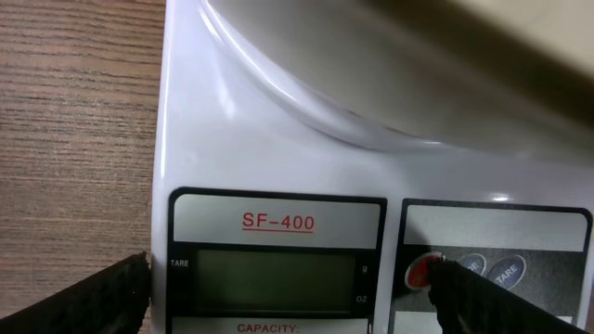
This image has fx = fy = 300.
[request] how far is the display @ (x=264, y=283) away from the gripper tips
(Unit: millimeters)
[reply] It's 10 millimeters.
